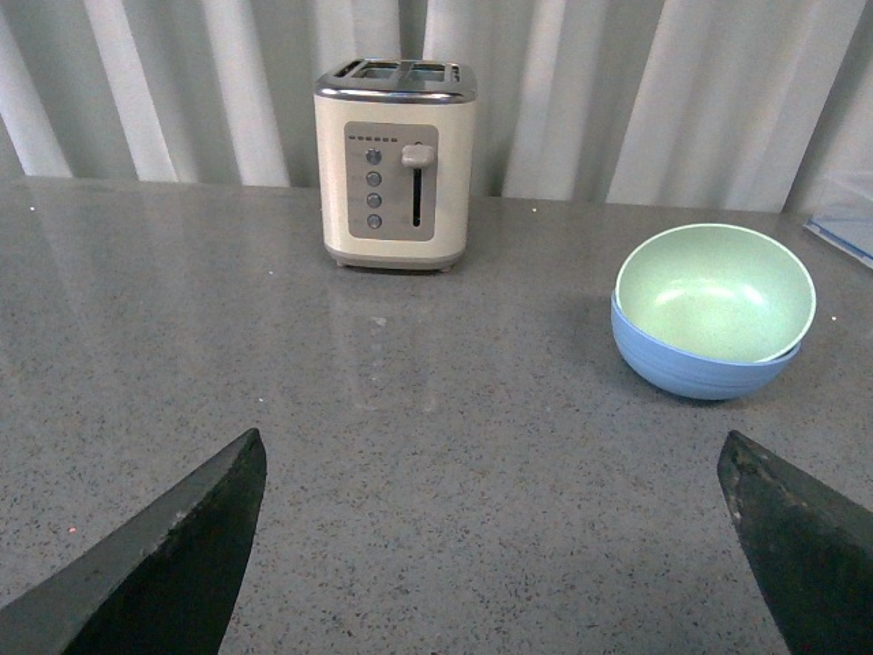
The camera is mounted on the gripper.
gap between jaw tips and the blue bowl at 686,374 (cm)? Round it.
Around 31 centimeters.
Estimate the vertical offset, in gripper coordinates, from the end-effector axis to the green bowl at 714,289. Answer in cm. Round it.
12 centimeters down.
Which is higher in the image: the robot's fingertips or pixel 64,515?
The robot's fingertips.
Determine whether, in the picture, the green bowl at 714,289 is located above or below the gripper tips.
Above.
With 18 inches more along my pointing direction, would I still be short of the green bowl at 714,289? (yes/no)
No.
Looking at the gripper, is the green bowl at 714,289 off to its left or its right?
Right.
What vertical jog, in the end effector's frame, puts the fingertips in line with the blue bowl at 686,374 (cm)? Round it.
14 centimeters down.
